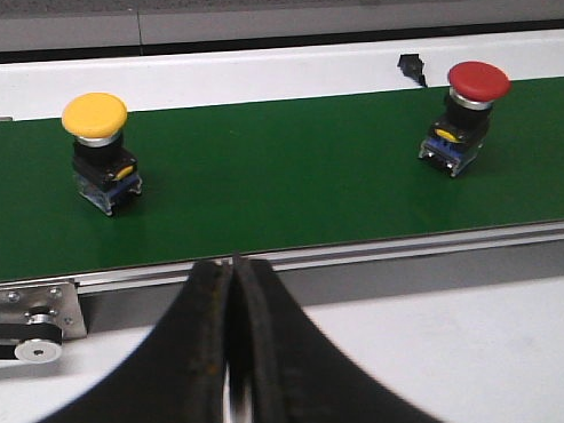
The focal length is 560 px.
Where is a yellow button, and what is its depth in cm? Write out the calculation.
Location: (96, 113)
Edge pixels: (62, 115), (126, 115)
Size in pixels = 126 - 62 = 64 px
True size ≈ 3.6 cm
Depth = focal length × true size / size in pixels = 560 × 3.6 / 64 = 31.5 cm
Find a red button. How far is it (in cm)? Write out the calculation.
Location: (479, 81)
Edge pixels: (450, 81), (509, 81)
Size in pixels = 509 - 450 = 59 px
True size ≈ 3.4 cm
Depth = focal length × true size / size in pixels = 560 × 3.4 / 59 = 32.3 cm
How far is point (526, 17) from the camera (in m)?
0.664
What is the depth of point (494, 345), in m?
0.388
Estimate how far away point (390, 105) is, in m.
0.456
